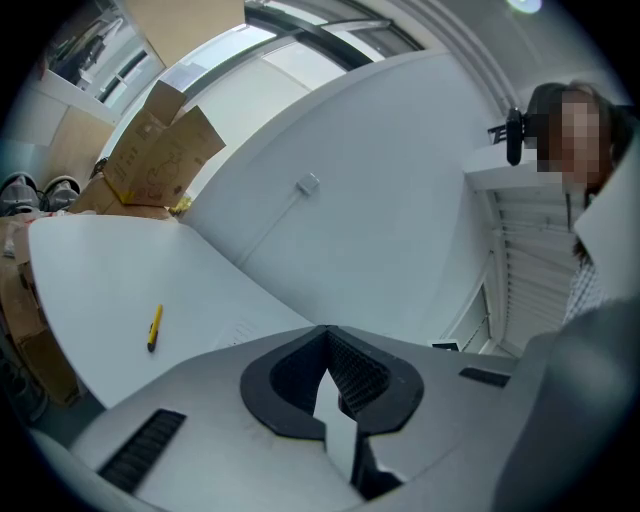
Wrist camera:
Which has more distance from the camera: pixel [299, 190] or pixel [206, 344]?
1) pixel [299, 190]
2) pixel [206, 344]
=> 1
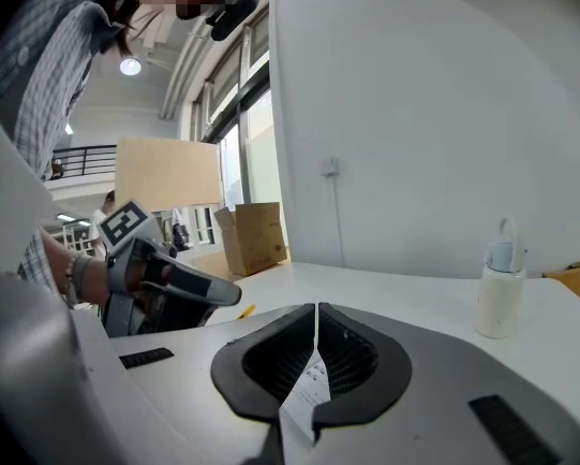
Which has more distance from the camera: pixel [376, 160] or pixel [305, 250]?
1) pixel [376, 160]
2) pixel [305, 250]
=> 2
